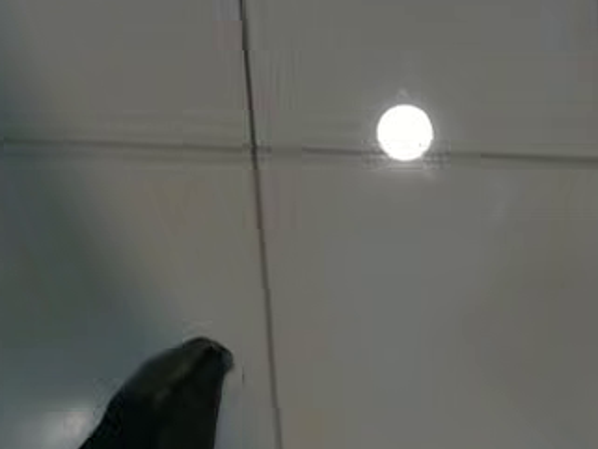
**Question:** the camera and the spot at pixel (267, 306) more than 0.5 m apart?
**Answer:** yes

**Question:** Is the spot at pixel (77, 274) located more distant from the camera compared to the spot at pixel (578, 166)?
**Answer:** yes

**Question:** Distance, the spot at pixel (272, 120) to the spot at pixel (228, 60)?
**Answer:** 0.061 m

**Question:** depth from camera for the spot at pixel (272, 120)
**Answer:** The spot at pixel (272, 120) sits about 0.655 m away.

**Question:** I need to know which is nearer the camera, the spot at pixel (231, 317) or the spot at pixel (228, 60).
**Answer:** The spot at pixel (228, 60).

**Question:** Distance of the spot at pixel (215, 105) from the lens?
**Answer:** Looks like 0.663 m.

